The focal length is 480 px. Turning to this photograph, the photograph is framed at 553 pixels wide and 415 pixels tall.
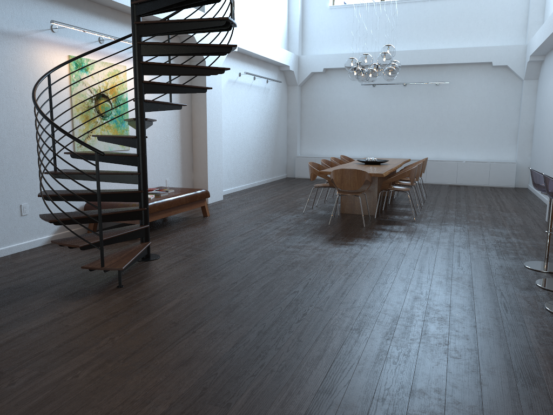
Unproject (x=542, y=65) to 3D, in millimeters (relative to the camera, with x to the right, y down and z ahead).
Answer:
(5956, -3175, 10725)

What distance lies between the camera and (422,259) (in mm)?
5200

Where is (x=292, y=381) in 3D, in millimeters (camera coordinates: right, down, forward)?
(89, 970, 2674)

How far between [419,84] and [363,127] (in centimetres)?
180

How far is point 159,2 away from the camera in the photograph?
4.52 metres

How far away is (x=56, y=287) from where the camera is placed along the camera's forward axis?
13.8ft

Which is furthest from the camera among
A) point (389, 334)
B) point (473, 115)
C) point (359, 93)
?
point (359, 93)

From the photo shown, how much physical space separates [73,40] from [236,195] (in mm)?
4771

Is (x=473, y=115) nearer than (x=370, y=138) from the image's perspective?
Yes

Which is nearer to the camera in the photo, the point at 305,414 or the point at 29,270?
the point at 305,414

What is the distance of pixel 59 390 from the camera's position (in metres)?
2.56

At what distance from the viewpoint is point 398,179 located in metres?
7.31

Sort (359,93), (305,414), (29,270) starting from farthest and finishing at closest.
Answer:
(359,93), (29,270), (305,414)

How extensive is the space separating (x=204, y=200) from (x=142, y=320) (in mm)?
4157

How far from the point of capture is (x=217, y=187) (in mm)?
9166

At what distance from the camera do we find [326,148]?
44.4 ft

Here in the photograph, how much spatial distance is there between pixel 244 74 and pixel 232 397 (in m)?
9.09

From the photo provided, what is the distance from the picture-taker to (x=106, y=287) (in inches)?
166

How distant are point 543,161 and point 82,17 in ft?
29.1

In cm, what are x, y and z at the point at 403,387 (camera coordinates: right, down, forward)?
(70, 98, 262)

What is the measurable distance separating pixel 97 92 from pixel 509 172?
9547 mm

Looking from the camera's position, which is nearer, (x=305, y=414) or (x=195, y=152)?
(x=305, y=414)

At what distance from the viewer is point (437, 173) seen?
39.8 ft
